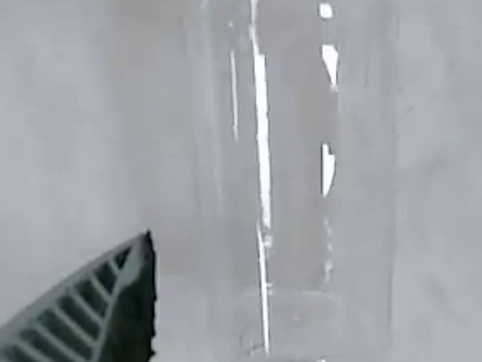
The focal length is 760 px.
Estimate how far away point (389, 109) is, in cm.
17.8
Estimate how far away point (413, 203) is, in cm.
18.7
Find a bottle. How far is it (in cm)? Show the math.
Position in the image: (291, 19)
Edge pixels: (195, 125), (394, 121)
Span in pixels = √((394 - 195)² + (125 - 121)²) = 199 px
Actual span ≈ 4.6 cm
Distance = focal length × actual span / span in pixels = 760 × 4.6 / 199 = 17.6 cm
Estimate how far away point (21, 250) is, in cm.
19.4
